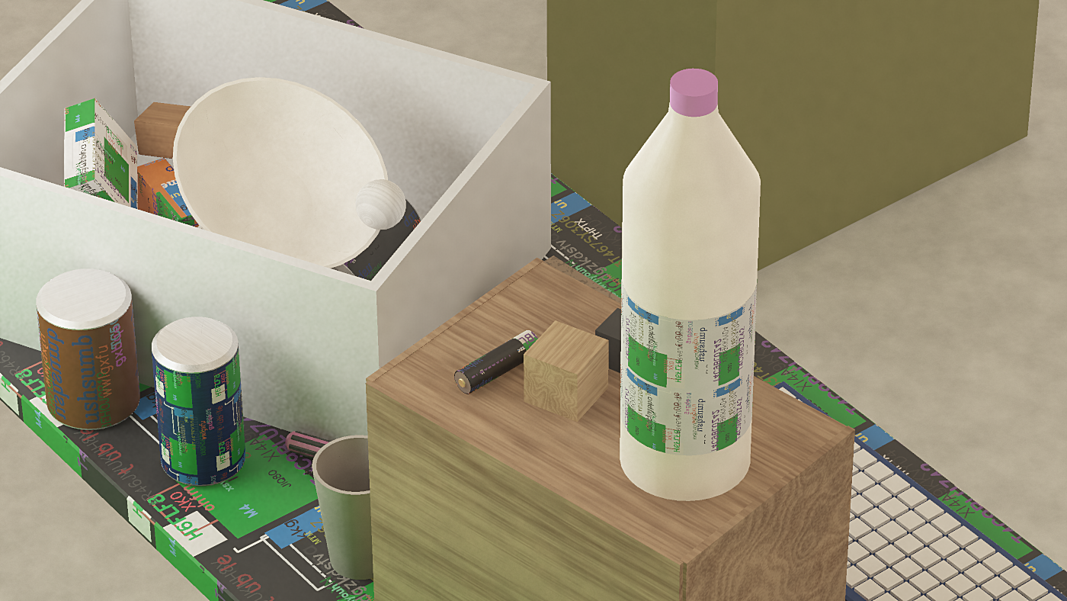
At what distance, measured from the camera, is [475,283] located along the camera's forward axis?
3263 millimetres

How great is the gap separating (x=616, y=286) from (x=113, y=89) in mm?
466

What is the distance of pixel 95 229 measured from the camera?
125.26 inches

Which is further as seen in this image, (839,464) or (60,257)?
(60,257)

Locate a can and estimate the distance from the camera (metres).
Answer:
(88, 348), 3.161 metres

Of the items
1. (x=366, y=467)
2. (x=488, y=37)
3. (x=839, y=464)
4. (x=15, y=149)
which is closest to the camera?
(x=839, y=464)

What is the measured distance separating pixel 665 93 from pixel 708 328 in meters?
2.087

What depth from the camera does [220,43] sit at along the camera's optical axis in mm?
3419

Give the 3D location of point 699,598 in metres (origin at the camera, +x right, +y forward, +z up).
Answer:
(0.110, 2.706, -0.197)

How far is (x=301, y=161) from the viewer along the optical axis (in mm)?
3287

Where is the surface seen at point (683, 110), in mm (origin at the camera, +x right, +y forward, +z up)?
(94, 2558, 119)

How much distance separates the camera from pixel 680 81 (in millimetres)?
2562

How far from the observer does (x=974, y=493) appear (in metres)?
4.530

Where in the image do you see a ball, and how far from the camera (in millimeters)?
(380, 204), 3202 millimeters

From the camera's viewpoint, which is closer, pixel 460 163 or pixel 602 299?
pixel 602 299

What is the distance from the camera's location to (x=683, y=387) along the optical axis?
265.9 centimetres

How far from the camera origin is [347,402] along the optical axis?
10.386ft

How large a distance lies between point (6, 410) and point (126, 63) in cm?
125.3

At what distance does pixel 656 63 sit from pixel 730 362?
2057mm
